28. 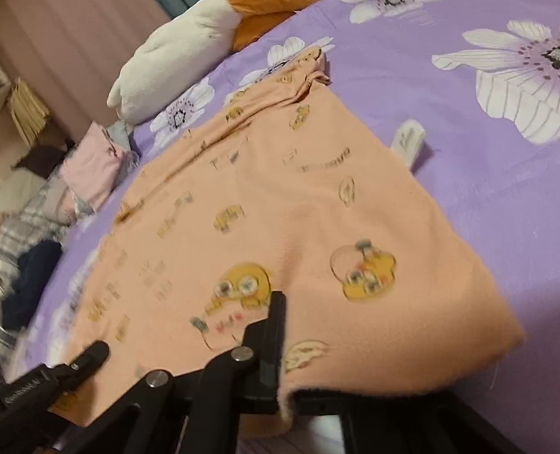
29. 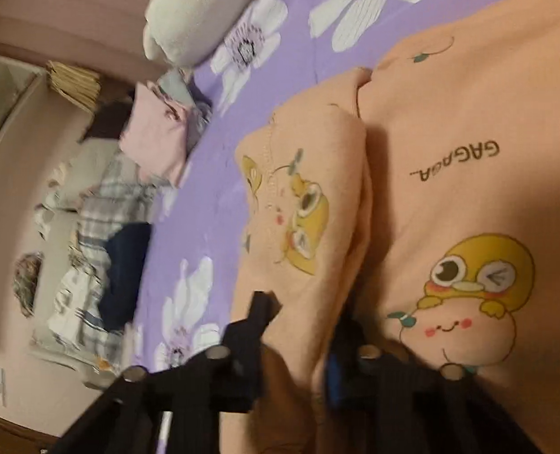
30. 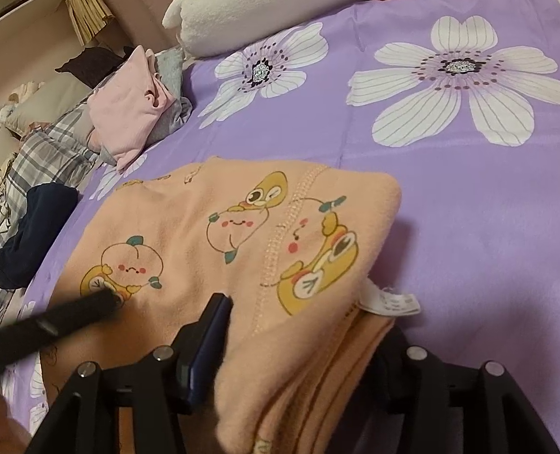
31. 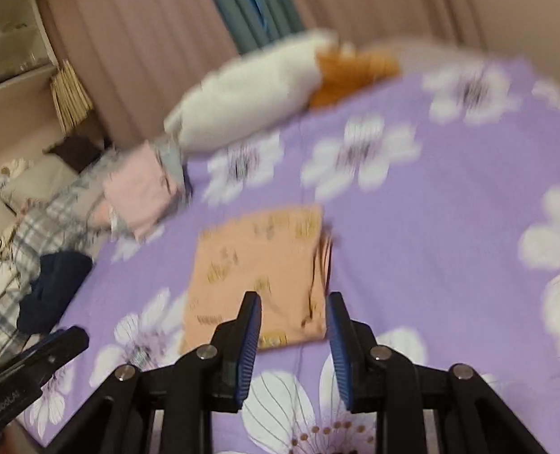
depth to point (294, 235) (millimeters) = 300
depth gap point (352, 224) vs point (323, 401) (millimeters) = 157
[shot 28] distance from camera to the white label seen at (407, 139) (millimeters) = 122
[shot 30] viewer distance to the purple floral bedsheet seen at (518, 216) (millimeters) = 92
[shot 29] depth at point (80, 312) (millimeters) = 722
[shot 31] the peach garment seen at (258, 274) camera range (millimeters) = 290
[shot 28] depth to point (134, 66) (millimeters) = 532
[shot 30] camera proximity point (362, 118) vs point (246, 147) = point (362, 118)
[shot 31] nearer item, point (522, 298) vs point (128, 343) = point (522, 298)
